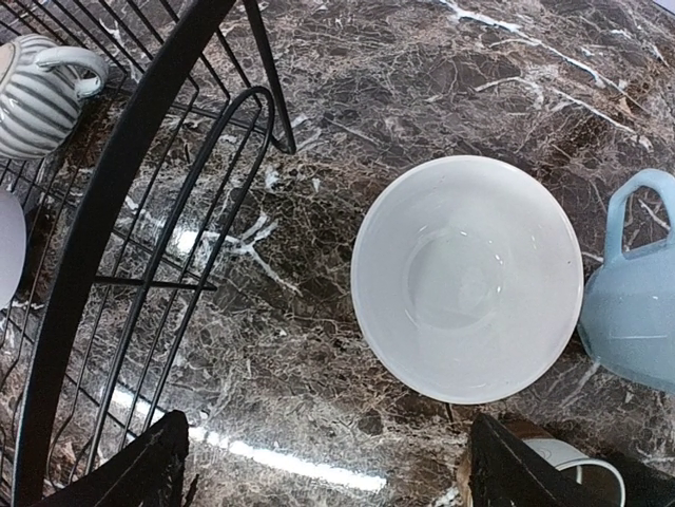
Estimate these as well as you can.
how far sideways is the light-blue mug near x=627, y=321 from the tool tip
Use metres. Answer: 0.144 to the right
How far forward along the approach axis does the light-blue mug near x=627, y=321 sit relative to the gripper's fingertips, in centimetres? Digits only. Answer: 4.3
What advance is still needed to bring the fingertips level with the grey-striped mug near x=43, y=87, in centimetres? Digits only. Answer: 15.8
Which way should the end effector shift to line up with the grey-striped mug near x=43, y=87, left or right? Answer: left
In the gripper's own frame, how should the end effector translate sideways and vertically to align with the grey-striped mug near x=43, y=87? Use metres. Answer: 0.207 to the left / 0.116 up
